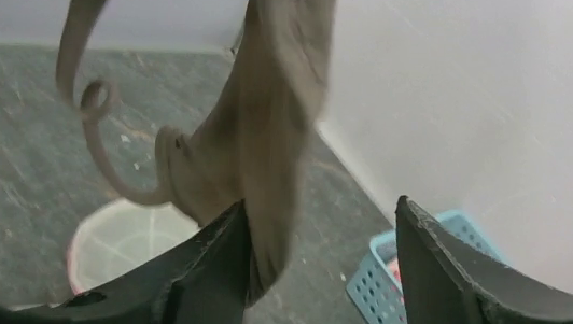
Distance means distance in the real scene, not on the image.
Distance, the spot at pixel x=565, y=6 to the spot at pixel x=98, y=231? Answer in a sentence. The spot at pixel x=565, y=6 and the spot at pixel x=98, y=231 sit about 57.4 centimeters from each other.
whether the spot at pixel x=565, y=6 is farther from the viewer than the spot at pixel x=386, y=140
Reply YES or NO. NO.
I need the depth offset of the spot at pixel x=208, y=90 relative to the spot at pixel x=36, y=244, please. Answer in a sentence. The difference in camera distance, the spot at pixel x=208, y=90 minus the spot at pixel x=36, y=244, is 29.6 centimeters.
Can you estimate how far the spot at pixel x=497, y=172 is from the spot at pixel x=208, y=90? Answer in a sentence. distance from the spot at pixel x=208, y=90 to the spot at pixel x=497, y=172 is roughly 45.2 centimeters
Nearer to camera: the spot at pixel x=497, y=172, or the spot at pixel x=12, y=263? Answer in a sentence. Of the spot at pixel x=12, y=263 and the spot at pixel x=497, y=172, the one nearer the lens is the spot at pixel x=12, y=263.
Kindly provide the distance between the spot at pixel x=386, y=140 and the spot at pixel x=36, y=244. Answer in a sentence. The estimated distance from the spot at pixel x=36, y=244 to the spot at pixel x=386, y=140 is 49.2 centimeters.
